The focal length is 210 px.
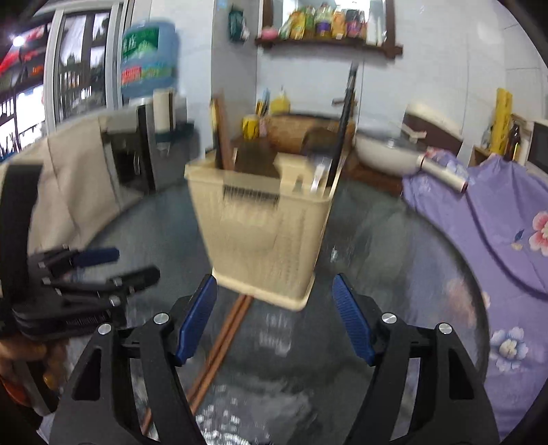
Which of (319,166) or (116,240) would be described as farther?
(116,240)

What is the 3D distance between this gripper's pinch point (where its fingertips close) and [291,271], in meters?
0.086

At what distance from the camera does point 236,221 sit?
0.199 metres

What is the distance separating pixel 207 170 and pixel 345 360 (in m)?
0.258

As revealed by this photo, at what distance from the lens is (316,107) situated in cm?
99.2

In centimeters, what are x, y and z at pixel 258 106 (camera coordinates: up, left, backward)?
(63.6, 8.6, -105.3)

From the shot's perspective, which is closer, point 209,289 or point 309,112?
point 209,289

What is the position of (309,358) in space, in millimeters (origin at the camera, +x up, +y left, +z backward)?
(-147, -37, -189)

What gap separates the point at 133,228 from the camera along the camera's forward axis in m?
0.366

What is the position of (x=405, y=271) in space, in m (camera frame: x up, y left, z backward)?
(-0.082, -0.215, -0.291)

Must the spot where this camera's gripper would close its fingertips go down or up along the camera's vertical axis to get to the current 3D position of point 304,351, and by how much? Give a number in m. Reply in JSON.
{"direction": "down", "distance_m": 0.105}

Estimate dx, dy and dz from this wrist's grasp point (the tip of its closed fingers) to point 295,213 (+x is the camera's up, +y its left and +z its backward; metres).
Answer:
(0.043, -0.016, -0.040)

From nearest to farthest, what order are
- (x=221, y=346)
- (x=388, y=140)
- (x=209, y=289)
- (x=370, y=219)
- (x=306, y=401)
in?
(x=209, y=289), (x=306, y=401), (x=221, y=346), (x=370, y=219), (x=388, y=140)

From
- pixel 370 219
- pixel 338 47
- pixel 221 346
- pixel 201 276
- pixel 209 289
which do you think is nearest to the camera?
pixel 209 289

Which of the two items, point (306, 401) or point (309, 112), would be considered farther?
point (309, 112)

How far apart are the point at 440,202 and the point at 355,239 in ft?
1.397

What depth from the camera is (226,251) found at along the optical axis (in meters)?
0.233

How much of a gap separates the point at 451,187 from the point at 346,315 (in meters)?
0.680

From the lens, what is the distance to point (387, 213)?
0.442m

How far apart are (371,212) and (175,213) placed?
0.431m

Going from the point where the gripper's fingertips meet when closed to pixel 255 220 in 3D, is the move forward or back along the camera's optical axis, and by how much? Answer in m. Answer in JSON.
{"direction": "forward", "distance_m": 0.059}

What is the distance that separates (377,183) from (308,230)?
0.565 metres

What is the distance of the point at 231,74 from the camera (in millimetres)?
820

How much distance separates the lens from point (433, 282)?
264 mm

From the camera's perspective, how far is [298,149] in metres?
0.737

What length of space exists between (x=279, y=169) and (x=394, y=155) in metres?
0.536

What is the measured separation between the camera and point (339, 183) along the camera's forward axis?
1.861 ft
